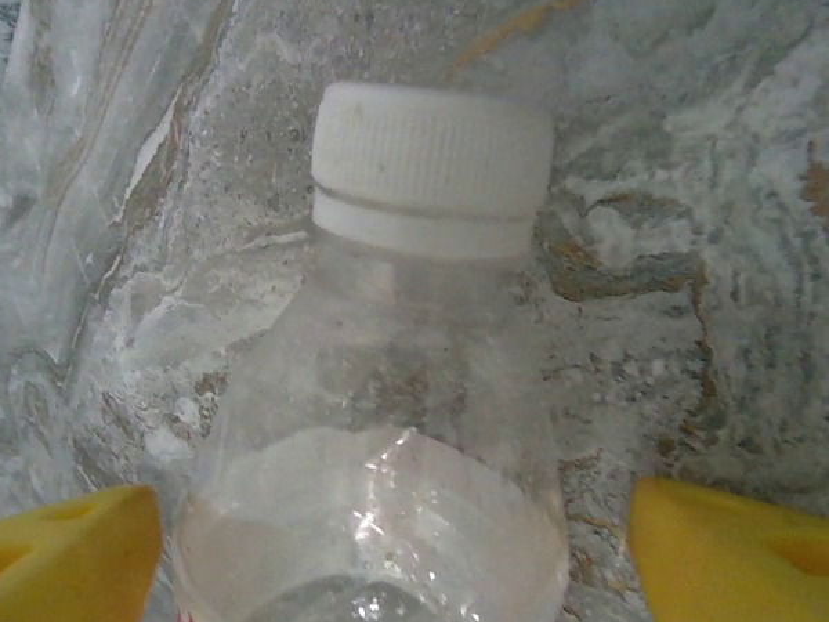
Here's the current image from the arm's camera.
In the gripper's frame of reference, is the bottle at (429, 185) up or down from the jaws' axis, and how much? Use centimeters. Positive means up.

5.7

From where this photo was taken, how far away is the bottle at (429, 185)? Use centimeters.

6.7

